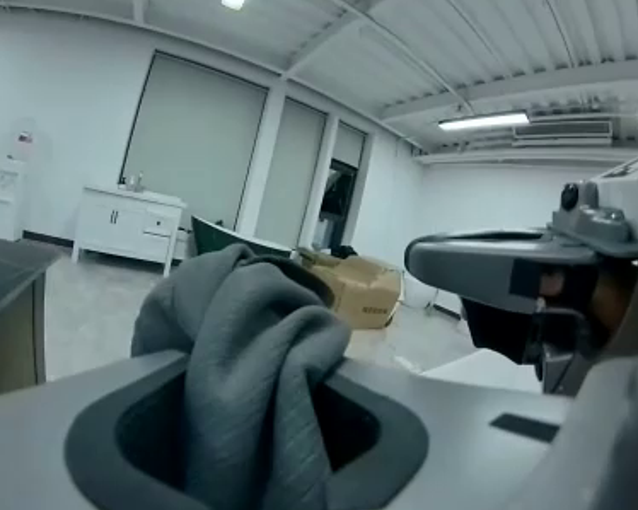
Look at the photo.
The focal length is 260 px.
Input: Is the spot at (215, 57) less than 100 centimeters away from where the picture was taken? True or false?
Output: False.
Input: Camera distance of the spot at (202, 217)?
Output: Approximately 290.3 centimeters.
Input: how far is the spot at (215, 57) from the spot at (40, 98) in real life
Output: Approximately 214.3 centimeters.
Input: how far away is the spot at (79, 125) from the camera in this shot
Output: Approximately 171.7 centimeters.
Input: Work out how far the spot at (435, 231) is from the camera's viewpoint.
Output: Approximately 460.3 centimeters.
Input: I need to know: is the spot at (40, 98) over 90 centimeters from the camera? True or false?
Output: True.
